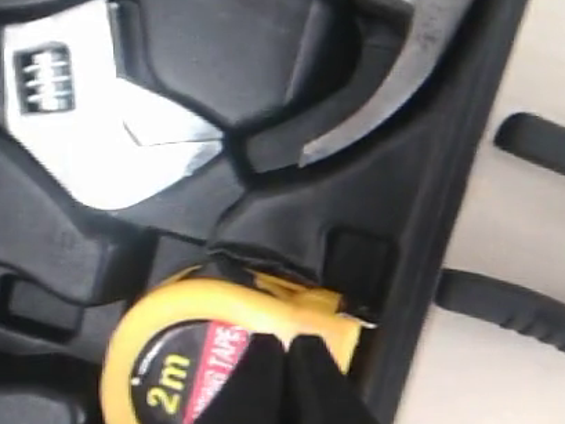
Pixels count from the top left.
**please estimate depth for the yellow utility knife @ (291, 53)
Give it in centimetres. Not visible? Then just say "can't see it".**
can't see it

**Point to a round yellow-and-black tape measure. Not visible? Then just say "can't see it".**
(167, 384)

